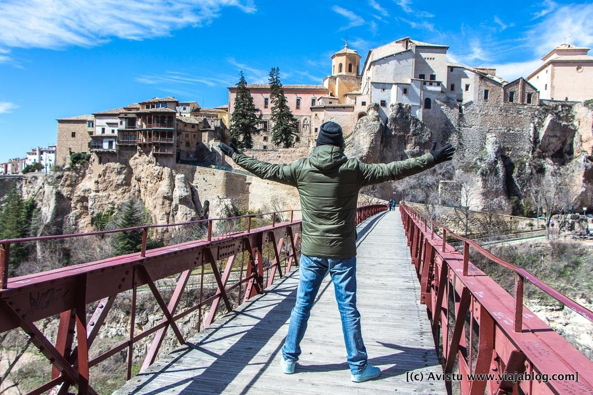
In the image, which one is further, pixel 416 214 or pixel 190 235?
pixel 190 235

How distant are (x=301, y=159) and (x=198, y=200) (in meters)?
40.0

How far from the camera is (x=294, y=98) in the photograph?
59.8 metres

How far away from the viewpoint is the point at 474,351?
15062 mm

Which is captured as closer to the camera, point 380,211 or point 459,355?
point 459,355

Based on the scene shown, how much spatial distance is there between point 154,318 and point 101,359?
1653 centimetres

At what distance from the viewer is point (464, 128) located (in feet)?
165

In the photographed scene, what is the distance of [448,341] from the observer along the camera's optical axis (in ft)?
12.8

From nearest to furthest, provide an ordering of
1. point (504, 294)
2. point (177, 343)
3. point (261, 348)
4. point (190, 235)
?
point (504, 294)
point (261, 348)
point (177, 343)
point (190, 235)

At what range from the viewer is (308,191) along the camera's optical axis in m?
3.80

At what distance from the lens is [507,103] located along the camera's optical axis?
51.2 metres

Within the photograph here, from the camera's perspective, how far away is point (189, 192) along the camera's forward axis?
41375 millimetres

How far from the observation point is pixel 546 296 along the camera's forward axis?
2112cm

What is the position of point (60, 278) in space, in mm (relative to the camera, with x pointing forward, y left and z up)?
(3199, 1883, -647)

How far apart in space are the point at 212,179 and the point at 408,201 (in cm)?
2112

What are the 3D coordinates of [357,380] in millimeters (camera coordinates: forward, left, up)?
(3701, -562, -1691)

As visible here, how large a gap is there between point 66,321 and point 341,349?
2.77 metres

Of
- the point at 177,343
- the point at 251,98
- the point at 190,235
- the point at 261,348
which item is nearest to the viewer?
the point at 261,348

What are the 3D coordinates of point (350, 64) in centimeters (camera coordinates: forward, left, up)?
(5903, -788, 1957)

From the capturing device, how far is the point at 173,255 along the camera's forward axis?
473 centimetres

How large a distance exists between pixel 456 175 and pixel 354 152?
12406mm

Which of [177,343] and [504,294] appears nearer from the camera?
[504,294]

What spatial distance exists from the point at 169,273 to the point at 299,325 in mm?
1763
